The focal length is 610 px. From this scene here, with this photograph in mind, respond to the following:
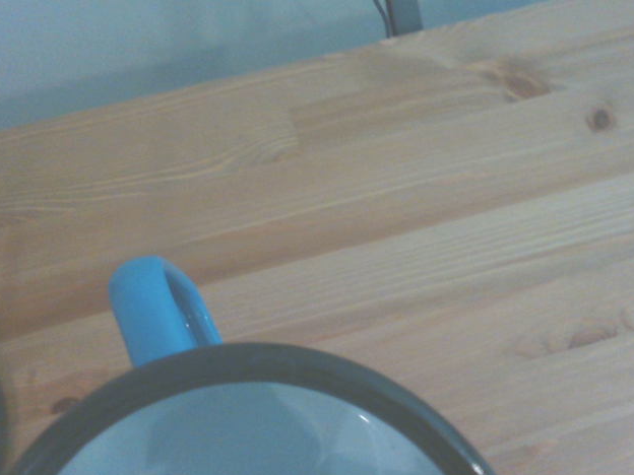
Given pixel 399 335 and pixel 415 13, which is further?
pixel 415 13

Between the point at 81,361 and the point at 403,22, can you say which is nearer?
the point at 81,361

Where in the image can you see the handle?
(157, 309)

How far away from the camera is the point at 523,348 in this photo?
1.303ft

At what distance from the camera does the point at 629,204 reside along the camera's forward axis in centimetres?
43.8

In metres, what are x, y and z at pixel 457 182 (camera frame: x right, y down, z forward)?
(0.103, -0.041, 0.452)

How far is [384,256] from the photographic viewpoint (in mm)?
428

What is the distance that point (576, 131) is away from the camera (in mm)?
467

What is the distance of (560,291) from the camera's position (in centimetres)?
41.2

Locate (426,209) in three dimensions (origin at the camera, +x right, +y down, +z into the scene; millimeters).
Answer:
(79, -20, 443)

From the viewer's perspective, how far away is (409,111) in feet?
1.57

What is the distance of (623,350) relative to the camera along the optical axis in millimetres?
394

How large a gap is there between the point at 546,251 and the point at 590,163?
0.08m

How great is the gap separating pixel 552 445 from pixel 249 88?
33.6 centimetres

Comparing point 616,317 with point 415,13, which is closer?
point 616,317

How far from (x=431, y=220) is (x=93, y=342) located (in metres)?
0.24

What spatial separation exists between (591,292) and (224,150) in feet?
0.92

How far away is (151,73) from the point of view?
88.2cm
